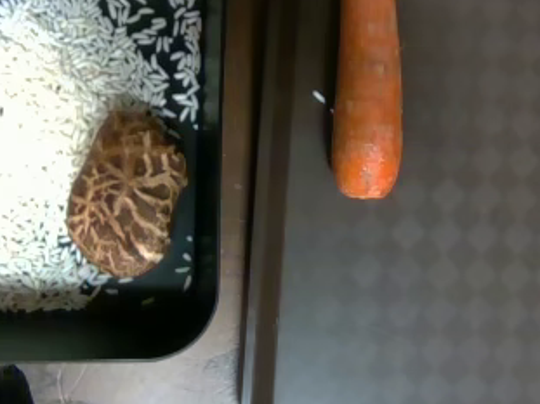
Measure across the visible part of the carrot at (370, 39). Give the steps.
True size ≈ 2.3 cm
Endpoints: (341, 39), (398, 39)
Size in the image = 398 − 341 = 57 px
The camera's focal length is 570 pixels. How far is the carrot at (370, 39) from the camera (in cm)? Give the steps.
Depth = focal length × true size / size in the image = 570 × 2.3 / 57 = 23.0 cm
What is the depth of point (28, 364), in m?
0.231
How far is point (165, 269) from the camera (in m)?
0.237
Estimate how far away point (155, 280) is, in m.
0.237
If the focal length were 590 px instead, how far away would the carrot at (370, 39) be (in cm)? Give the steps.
Depth = focal length × true size / size in the image = 590 × 2.3 / 57 = 23.8 cm
